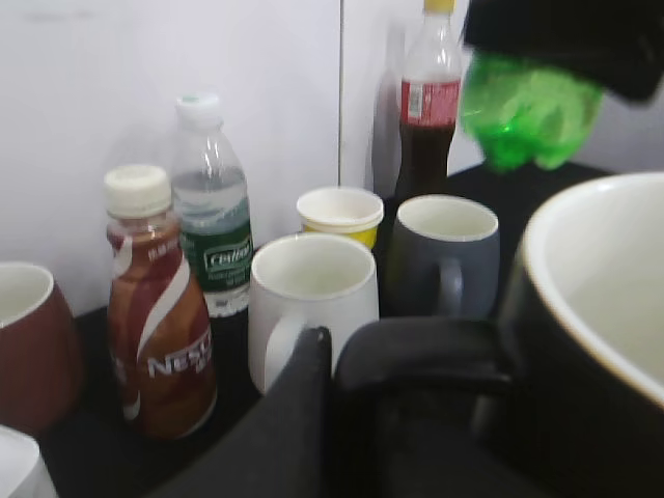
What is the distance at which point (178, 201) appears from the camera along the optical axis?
368mm

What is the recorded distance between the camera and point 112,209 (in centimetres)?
24.9

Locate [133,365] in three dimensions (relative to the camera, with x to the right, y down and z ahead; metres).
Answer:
(-0.105, 0.070, 0.270)

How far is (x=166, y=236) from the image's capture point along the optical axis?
26.2 cm

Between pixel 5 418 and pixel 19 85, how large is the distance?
200mm

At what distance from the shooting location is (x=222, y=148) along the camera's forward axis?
37.2cm

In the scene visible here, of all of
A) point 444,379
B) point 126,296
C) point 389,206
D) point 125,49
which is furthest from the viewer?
point 389,206

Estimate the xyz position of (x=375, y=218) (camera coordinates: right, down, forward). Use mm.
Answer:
(33, -10, 393)

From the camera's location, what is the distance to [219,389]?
329mm

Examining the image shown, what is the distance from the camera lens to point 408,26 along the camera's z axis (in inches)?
21.40

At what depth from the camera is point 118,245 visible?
255 mm

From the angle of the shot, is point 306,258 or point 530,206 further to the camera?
point 530,206

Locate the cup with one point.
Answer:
(602,312)

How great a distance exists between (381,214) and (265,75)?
6.43 inches

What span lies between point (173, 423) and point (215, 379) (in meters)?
0.03

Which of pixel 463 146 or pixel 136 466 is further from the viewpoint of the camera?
pixel 463 146

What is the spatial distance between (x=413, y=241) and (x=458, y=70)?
0.23 m

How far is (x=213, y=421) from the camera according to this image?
0.31 m
